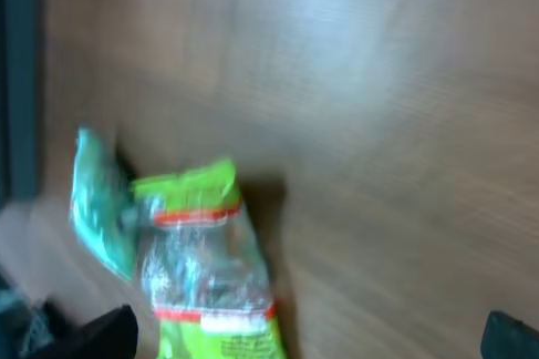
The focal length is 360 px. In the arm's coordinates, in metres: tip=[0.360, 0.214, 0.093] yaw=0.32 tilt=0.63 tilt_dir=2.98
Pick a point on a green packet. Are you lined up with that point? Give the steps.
Green packet: pixel (208, 296)
Where the gripper would land if it went straight down: (422, 239)
Error right in the image: about -0.133 m
Error up in the image: about -0.055 m
Image right, in the arm's axes = (cos(yaw), sin(yaw)) = (cos(0.32), sin(0.32)) = (0.949, 0.315)
Image up, in the arm's axes = (-sin(yaw), cos(yaw)) = (-0.315, 0.949)
Move = error right * image right + error up * image up = -0.133 * (0.949, 0.315) + (-0.055) * (-0.315, 0.949) = (-0.109, -0.094) m
Goal = tip + move = (0.360, 0.214) + (-0.109, -0.094) = (0.251, 0.120) m
Length of the move = sqrt((-0.109)^2 + (-0.094)^2) = 0.144 m
Lined up (within 0.02 m)? 0.144 >= 0.02, so no
